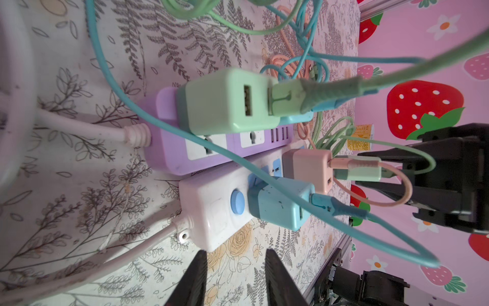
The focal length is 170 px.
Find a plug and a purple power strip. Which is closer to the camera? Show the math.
Plug: at (221, 101), depth ≈ 7.3 cm
Purple power strip: at (165, 155), depth ≈ 9.7 cm
Depths: 7.3 < 9.7
Closer to the camera: plug
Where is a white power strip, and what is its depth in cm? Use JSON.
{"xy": [206, 190], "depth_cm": 12.2}
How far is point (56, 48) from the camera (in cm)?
8.5
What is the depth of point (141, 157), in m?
0.116
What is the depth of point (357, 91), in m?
0.062
